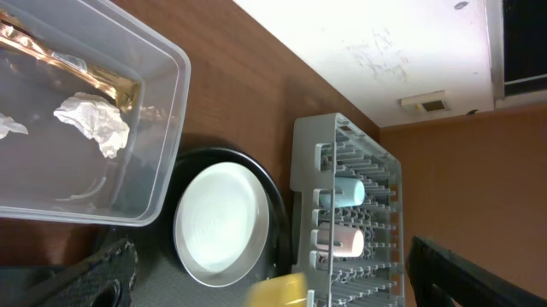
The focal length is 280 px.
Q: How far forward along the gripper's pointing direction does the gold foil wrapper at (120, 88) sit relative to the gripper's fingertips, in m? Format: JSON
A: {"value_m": 0.245}
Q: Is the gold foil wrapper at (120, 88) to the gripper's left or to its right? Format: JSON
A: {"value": "left"}
